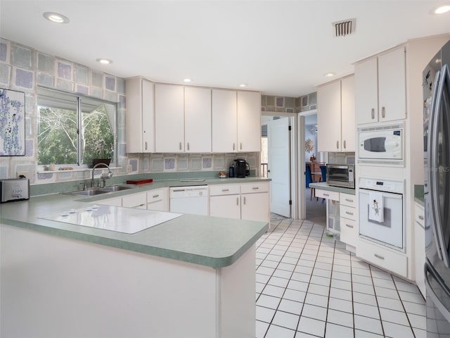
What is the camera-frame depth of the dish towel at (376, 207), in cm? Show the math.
Edges: (376, 191), (376, 222)
Physical size across the line of sight ~ 32.7 cm
Size in the image = 222 - 191 = 31 px
Focal length ~ 260 px
Distance = focal length * physical size / size in the image = 260 * 32.7 / 31 = 274.3 cm
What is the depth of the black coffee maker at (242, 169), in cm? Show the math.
Edges: (241, 158), (241, 177)
Physical size across the line of sight ~ 33.5 cm
Size in the image = 177 - 158 = 19 px
Distance = focal length * physical size / size in the image = 260 * 33.5 / 19 = 458.4 cm
